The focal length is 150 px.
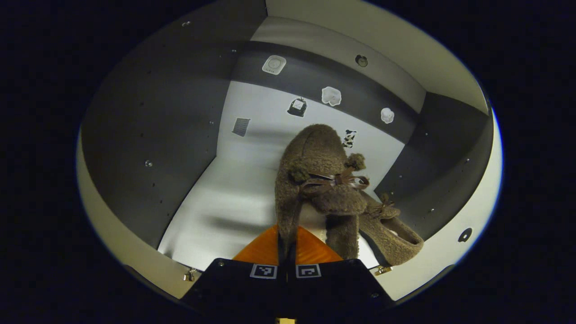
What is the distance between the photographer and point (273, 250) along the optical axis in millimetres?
85

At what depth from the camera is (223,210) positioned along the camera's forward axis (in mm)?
200

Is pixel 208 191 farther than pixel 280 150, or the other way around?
pixel 280 150

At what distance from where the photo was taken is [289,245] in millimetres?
94

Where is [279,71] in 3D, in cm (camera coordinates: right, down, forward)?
(-1.7, -19.5, 21.7)

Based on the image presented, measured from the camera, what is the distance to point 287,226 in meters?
0.114

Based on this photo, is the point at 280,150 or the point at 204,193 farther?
the point at 280,150

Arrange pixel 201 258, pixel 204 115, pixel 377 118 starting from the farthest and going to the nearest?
pixel 377 118 > pixel 204 115 > pixel 201 258

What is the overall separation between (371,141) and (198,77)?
1.255ft

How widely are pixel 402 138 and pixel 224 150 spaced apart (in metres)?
0.483

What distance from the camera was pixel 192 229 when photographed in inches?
5.84

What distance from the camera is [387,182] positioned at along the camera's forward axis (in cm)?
38.2

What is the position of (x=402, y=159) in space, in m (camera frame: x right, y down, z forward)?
(0.349, -0.013, 0.341)

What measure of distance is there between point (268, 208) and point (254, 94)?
0.242 metres

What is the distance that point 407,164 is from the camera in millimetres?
318

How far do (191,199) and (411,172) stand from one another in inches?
20.36

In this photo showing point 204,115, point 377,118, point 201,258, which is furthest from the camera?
point 377,118

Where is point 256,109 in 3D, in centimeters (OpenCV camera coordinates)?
(-6.3, -12.2, 25.9)

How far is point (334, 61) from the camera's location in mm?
203

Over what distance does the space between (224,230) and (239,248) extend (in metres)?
0.037

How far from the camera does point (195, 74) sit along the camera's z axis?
0.344 feet

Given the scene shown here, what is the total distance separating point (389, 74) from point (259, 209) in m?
0.436
